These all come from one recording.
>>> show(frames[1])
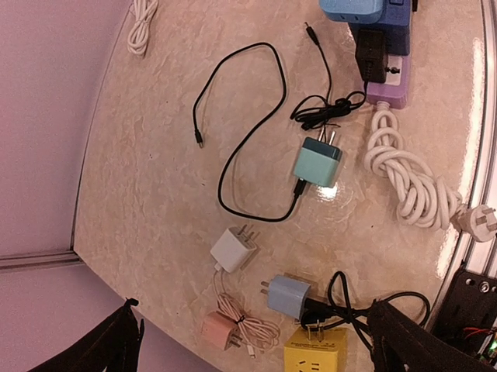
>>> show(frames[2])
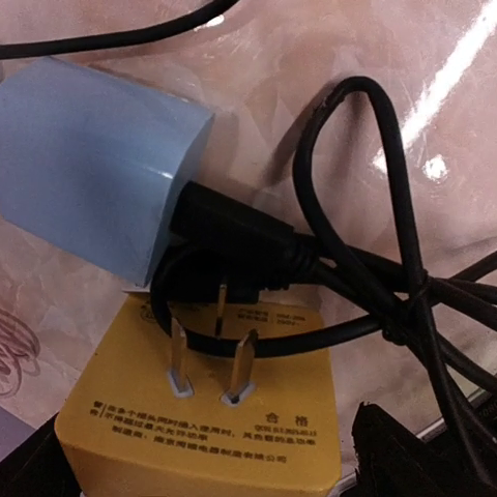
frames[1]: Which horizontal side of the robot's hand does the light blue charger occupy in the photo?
right
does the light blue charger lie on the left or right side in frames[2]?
left
